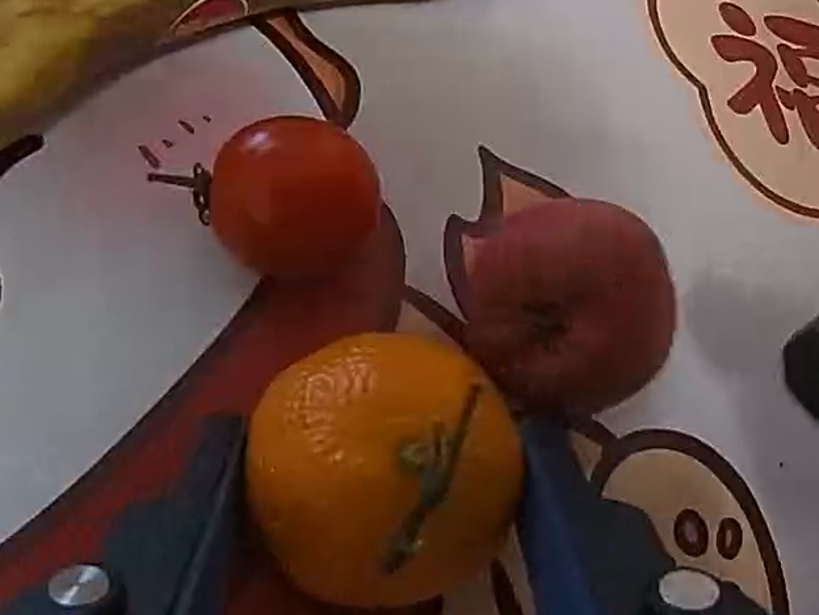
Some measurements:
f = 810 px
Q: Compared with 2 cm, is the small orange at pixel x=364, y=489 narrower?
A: No.
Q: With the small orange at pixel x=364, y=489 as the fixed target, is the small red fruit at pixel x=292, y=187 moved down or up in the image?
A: Down.
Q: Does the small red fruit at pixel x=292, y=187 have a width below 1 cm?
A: No.
